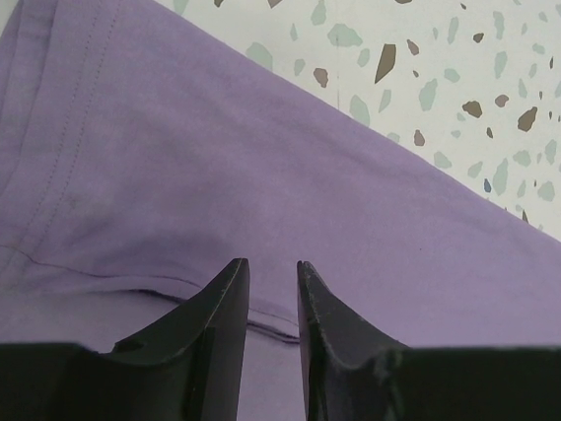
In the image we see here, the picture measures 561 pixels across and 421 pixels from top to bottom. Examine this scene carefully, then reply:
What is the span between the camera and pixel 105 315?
177 mm

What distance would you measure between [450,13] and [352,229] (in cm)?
15.4

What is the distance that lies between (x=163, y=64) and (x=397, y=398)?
18.0 cm

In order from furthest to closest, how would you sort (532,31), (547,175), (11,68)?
(547,175)
(532,31)
(11,68)

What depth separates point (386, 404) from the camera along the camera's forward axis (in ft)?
0.11

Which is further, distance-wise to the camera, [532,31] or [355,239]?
[532,31]

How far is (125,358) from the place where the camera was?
0.206 ft

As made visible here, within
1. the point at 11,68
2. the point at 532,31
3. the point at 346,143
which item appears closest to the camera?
the point at 11,68

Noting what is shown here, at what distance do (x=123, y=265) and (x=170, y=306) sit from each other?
0.03m

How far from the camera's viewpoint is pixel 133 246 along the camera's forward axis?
184mm

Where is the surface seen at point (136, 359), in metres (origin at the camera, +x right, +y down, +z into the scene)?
(-0.023, 0.023, 0.061)

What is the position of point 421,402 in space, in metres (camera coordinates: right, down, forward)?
(0.011, 0.016, 0.031)

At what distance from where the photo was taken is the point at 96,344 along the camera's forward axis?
17.4cm

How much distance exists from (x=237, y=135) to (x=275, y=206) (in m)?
0.04

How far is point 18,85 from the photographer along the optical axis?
159mm

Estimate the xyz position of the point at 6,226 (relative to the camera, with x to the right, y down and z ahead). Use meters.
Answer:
(-0.114, 0.007, 0.163)

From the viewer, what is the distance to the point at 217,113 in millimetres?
191

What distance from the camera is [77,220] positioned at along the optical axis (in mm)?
173

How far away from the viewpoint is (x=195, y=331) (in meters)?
0.08

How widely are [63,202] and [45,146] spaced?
0.03 metres

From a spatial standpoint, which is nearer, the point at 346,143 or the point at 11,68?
the point at 11,68

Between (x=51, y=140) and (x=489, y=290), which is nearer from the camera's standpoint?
(x=51, y=140)

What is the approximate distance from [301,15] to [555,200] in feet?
0.84
